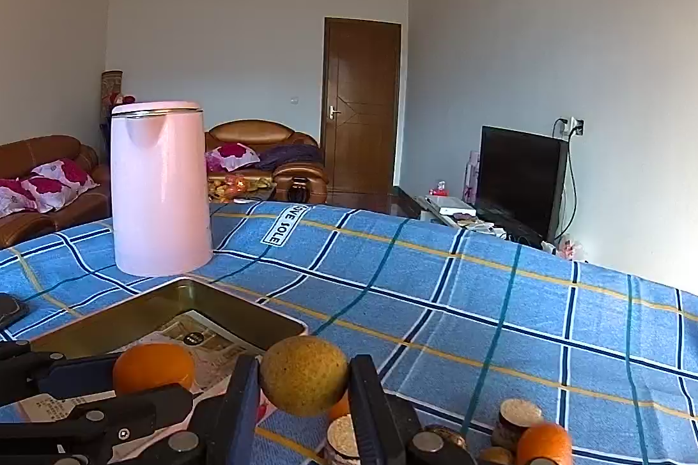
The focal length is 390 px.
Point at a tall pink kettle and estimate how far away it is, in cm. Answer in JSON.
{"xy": [159, 172], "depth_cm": 43.5}
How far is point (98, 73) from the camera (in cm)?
368.4
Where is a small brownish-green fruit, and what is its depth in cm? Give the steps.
Position in the image: (304, 371)
Opposite edges: (303, 336), (303, 416)
Span in the image = 416 − 336 = 80 px
Physical span ≈ 2.4 cm
Depth = focal length × physical span ÷ span in the image = 390 × 2.4 ÷ 80 = 11.7 cm
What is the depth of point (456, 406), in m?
0.27
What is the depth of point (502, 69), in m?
1.96
